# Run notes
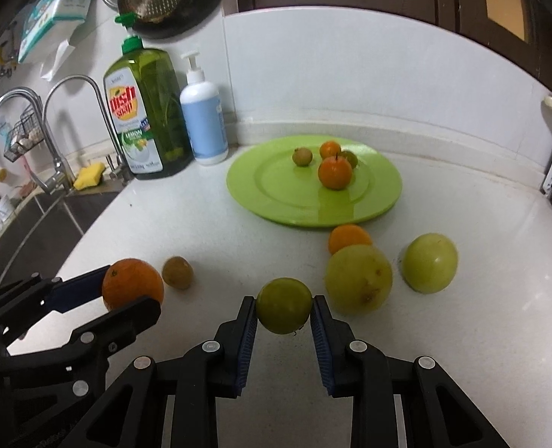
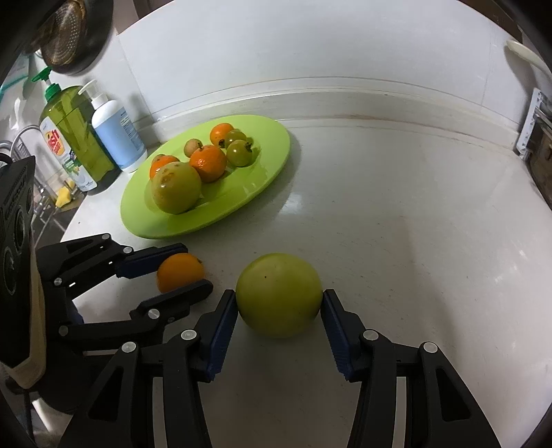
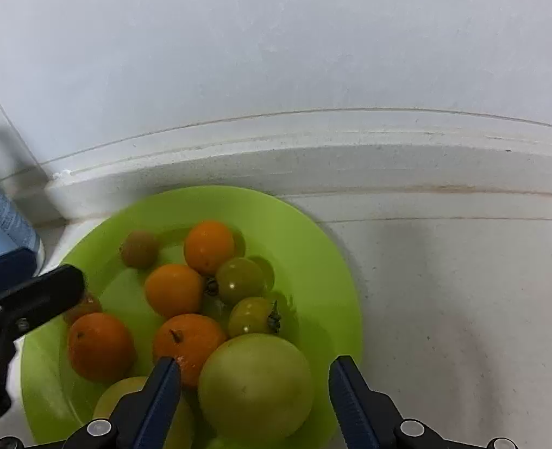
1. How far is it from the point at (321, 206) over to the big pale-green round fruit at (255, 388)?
160 millimetres.
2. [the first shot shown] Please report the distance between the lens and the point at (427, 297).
161 millimetres.
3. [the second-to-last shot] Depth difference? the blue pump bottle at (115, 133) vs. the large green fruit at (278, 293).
131 millimetres.
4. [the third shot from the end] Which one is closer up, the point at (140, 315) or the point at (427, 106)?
The point at (140, 315).
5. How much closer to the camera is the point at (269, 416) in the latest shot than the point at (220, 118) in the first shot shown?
216 millimetres.
